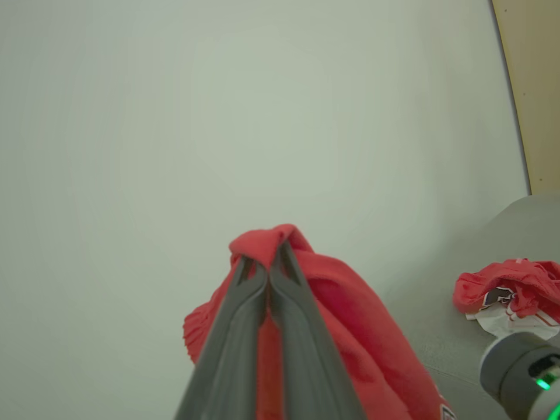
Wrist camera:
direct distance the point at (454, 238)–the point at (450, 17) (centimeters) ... 97.9
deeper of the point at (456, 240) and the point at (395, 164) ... point at (456, 240)
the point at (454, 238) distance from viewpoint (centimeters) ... 124.7
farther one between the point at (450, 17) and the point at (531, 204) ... point at (450, 17)
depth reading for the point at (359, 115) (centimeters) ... 96.7
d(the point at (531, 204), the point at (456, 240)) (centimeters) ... 33.8
